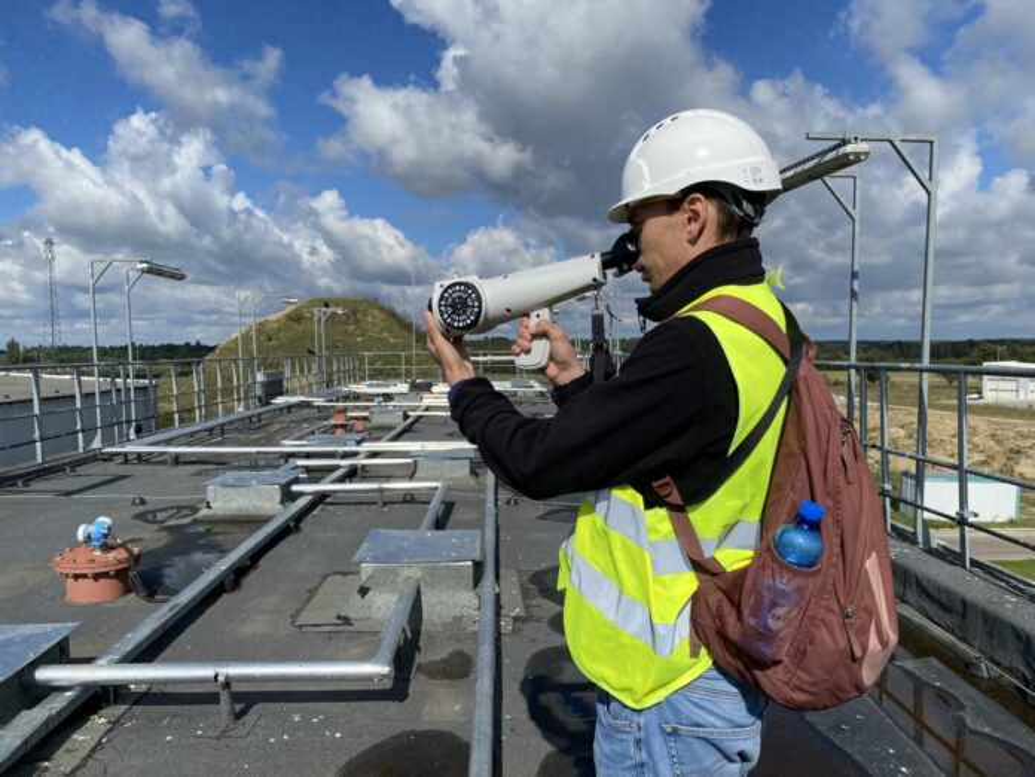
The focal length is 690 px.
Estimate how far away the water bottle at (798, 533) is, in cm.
125.8
